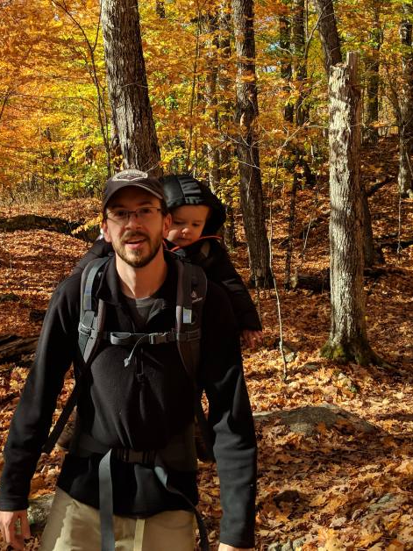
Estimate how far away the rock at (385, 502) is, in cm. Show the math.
Edges: (369, 509), (402, 497)
True span: about 26.8 cm
Span in pixels = sqrt((402 - 369)^2 + (509 - 497)^2) = 35 px
Focal length: about 650 px
Depth = focal length * true span / span in pixels = 650 * 26.8 / 35 = 497.7 cm
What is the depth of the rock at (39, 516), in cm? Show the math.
Edges: (43, 494), (32, 534)
True span: about 33.9 cm
Span in pixels = sqrt((43 - 32)^2 + (534 - 494)^2) = 41 px
Depth = focal length * true span / span in pixels = 650 * 33.9 / 41 = 537.4 cm
